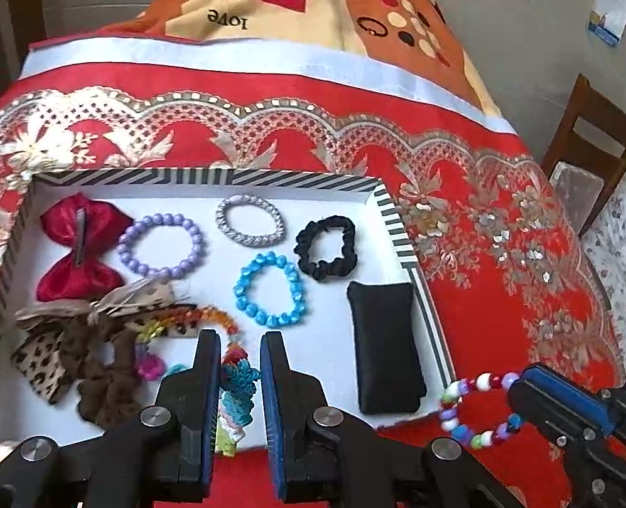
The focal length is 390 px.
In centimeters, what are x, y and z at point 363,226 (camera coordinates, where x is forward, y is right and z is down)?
(38.0, 5.1, -2.7)

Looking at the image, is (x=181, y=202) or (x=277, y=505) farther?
(x=181, y=202)

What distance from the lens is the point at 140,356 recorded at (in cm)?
23.5

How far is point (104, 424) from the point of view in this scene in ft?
0.642

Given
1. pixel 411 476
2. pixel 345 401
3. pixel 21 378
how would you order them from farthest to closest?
pixel 345 401 → pixel 21 378 → pixel 411 476

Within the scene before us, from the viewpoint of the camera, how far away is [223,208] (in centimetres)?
33.4

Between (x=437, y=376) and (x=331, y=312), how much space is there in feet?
0.337

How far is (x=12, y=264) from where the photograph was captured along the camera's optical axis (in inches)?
8.77

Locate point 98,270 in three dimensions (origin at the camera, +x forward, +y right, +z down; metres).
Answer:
(0.255, -0.158, 0.013)

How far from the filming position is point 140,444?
6.2cm

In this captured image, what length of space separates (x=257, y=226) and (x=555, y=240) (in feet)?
1.443

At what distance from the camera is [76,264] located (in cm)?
24.5

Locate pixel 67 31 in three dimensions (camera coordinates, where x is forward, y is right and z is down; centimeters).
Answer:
(57.4, -47.4, -46.5)

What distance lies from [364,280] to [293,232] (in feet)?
0.251

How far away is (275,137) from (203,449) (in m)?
0.362

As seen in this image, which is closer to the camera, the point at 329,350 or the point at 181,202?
the point at 329,350

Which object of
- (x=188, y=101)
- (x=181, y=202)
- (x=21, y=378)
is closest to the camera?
(x=21, y=378)

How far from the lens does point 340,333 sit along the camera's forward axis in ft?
1.002

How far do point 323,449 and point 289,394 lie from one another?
0.059 feet

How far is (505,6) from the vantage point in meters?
0.669

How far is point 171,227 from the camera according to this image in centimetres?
31.2

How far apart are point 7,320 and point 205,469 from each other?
0.238 m

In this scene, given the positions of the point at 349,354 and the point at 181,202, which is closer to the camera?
the point at 349,354
